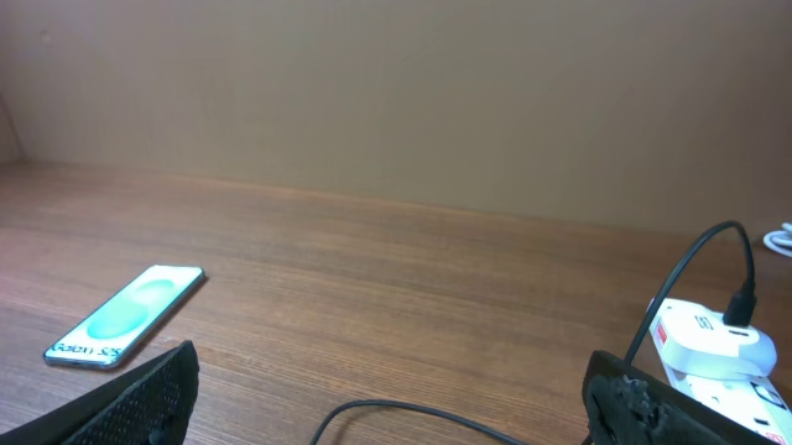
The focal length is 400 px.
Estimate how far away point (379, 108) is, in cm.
59.7
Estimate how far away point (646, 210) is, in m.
0.554
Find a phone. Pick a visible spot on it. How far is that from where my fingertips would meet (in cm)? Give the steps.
Where the fingertips would meet: pixel (391, 368), depth ≈ 9.5 cm
Phone: pixel (97, 344), depth ≈ 34.3 cm
Ahead = object depth - fingertip depth = 34.3 - 9.5 = 24.8 cm
Right of the fingertips ≈ -25.5 cm
Down from the fingertips ≈ 7.2 cm
Distance = √(ahead² + right² + down²) = √(24.8² + (-25.5)² + 7.2²) = 36.3 cm
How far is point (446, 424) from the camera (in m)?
0.285
